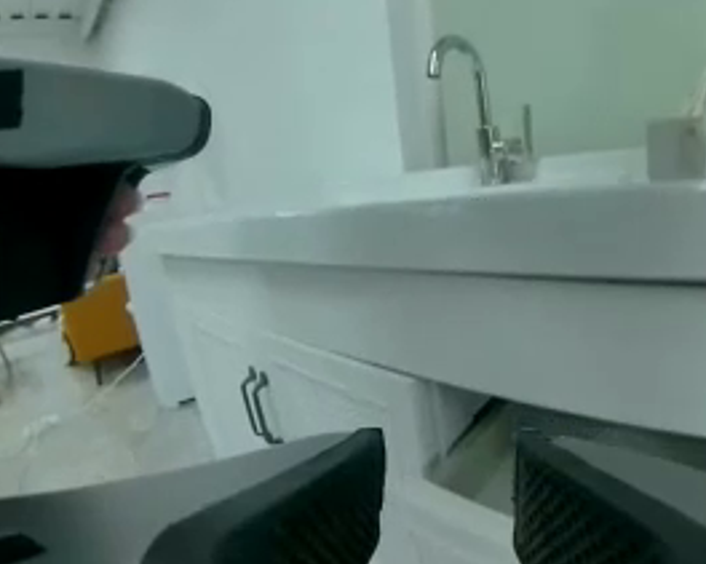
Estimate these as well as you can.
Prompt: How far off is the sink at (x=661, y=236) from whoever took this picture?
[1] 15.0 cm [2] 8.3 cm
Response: [1]

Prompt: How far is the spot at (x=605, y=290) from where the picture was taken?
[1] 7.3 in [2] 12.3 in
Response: [1]

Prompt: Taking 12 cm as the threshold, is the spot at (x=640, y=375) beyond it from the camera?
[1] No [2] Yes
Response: [2]

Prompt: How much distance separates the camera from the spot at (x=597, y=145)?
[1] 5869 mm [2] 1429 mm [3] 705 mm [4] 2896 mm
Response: [3]

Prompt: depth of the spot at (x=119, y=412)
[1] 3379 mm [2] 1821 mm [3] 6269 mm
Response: [2]

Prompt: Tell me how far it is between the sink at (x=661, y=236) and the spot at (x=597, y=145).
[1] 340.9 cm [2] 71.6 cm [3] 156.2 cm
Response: [2]

